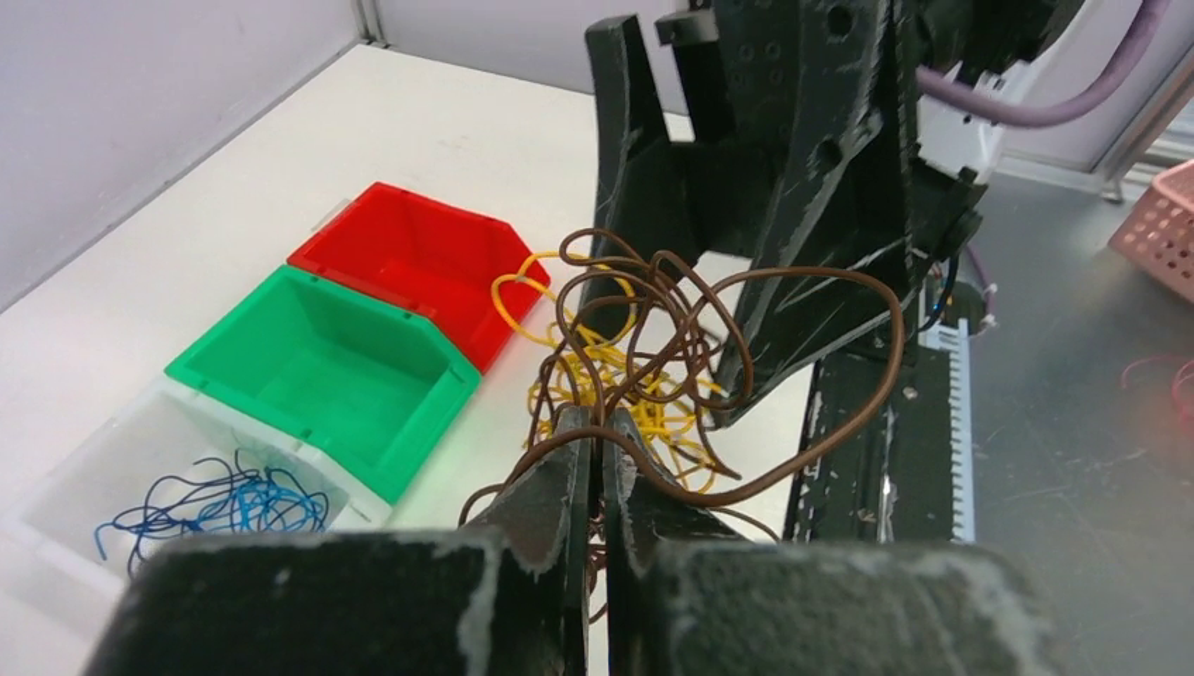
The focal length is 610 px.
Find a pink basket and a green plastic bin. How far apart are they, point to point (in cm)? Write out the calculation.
Pink basket: at (1155, 235), depth ≈ 60.3 cm
Green plastic bin: at (321, 359), depth ≈ 52.1 cm
Offset in the image plane ≈ 80.5 cm
Depth offset = 60.3 - 52.1 = 8.2 cm
Total distance = √(offset in the image plane² + depth offset²) = √(80.5² + 8.2²) = 80.9 cm
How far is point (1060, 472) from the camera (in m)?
0.479
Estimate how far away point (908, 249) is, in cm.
18.3
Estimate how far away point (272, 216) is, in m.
0.637
